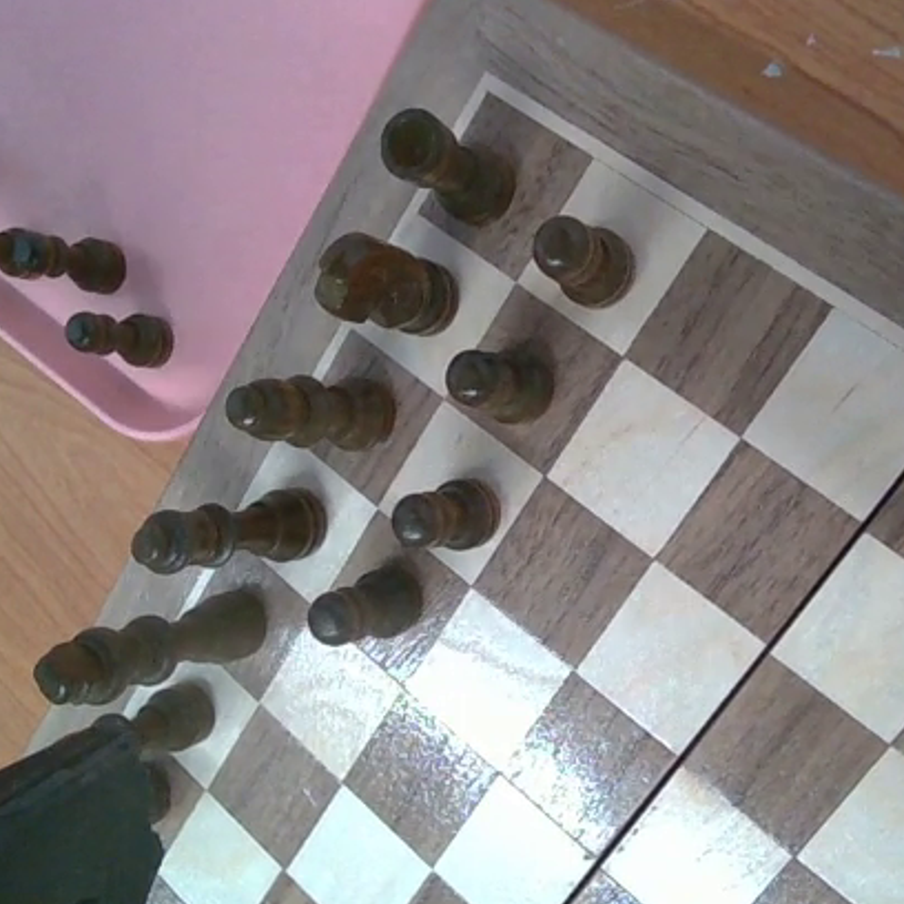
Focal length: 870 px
The board @ column 676, row 745 lies ahead of the gripper tips, along the gripper axis, by 7 centimeters.
The dark pawn @ column 588, row 258 lies ahead of the gripper tips, along the gripper axis, by 9 centimeters.
The pink tray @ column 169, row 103 lies ahead of the gripper tips, along the gripper axis, by 20 centimeters.
The end effector points straight at the dark pawn @ column 588, row 258 after shifting 0 centimeters to the right and 4 centimeters up.
Viewed through the wrist-mounted camera, the pink tray is displaced vertically from the gripper's boresight by 6 centimeters up.
The lateral move that lines the hand up with the board @ column 676, row 745 is 2 centimeters to the right.
To grasp the pink tray, the jaws have to slide left.
